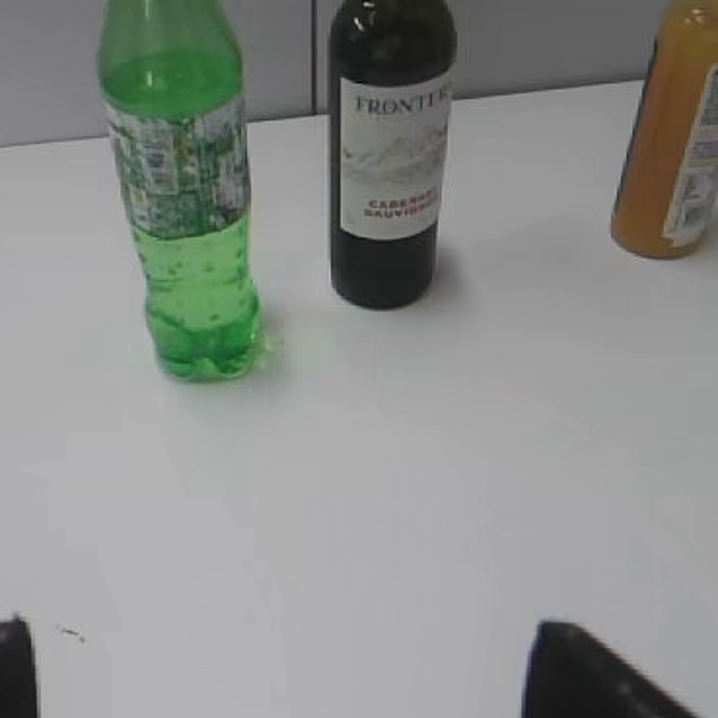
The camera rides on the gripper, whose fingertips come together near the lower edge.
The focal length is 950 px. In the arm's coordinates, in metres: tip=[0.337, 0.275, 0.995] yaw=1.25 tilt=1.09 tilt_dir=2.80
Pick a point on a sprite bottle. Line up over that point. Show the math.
Sprite bottle: at (185, 216)
Spot straight below the gripper: below the picture
Error right in the picture ≈ -0.032 m
Error up in the picture ≈ 0.306 m
Picture right, in the arm's axes = (cos(yaw), sin(yaw)) = (cos(1.25), sin(1.25)) = (0.315, 0.949)
Picture up, in the arm's axes = (-sin(yaw), cos(yaw)) = (-0.949, 0.315)
Move = error right × picture right + error up × picture up = -0.032 × (0.315, 0.949) + 0.306 × (-0.949, 0.315) = (-0.300, 0.066) m
New position = tip + move = (0.337, 0.275) + (-0.300, 0.066) = (0.037, 0.341) m
Distance to move = √((-0.300)² + 0.066²) = 0.307 m
Already lined up (within 0.02 m)? 0.307 ≥ 0.02, so no
